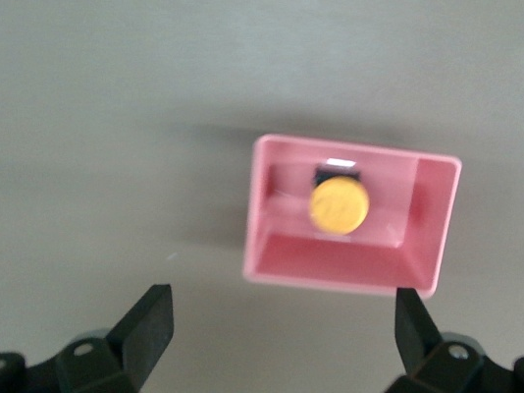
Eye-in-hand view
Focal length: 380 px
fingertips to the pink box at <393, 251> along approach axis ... 17.8 centimetres
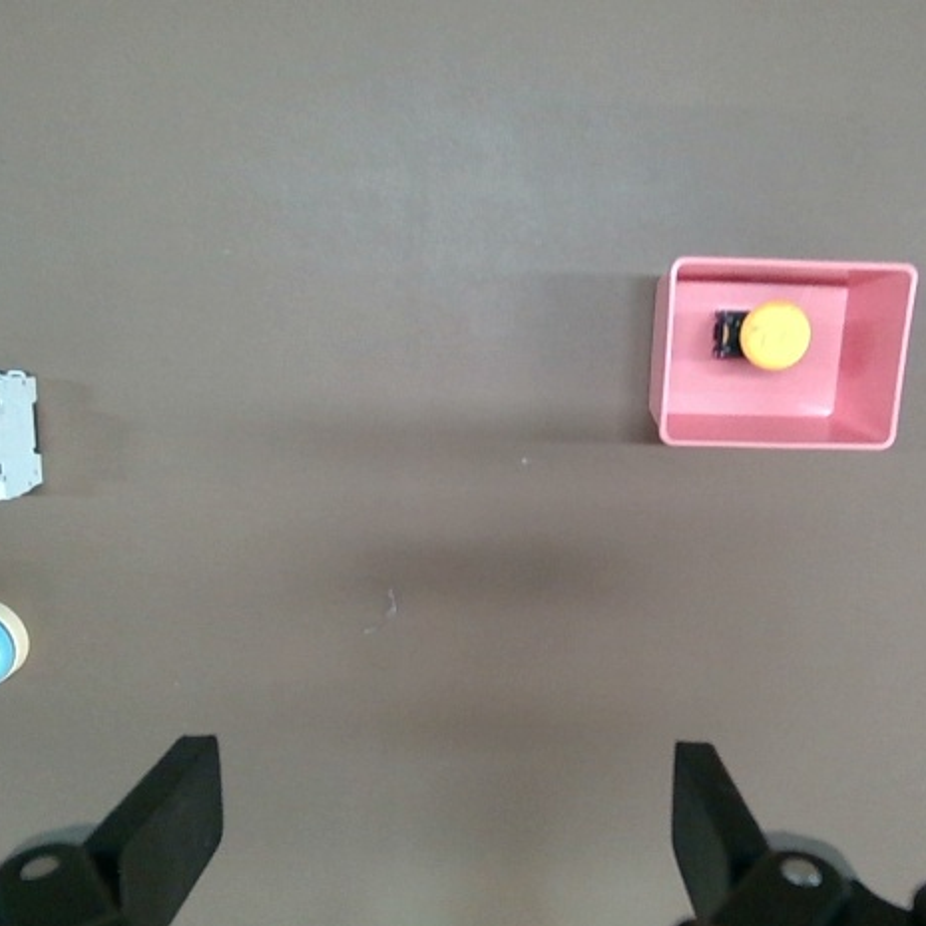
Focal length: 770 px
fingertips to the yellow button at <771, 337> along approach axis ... 28.4 centimetres
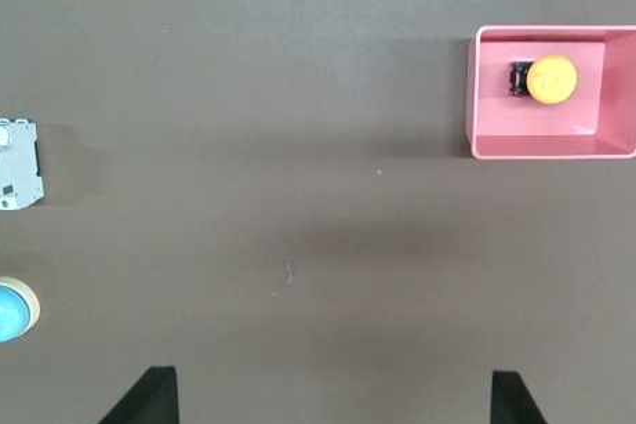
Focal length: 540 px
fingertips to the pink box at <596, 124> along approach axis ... 36.4 centimetres
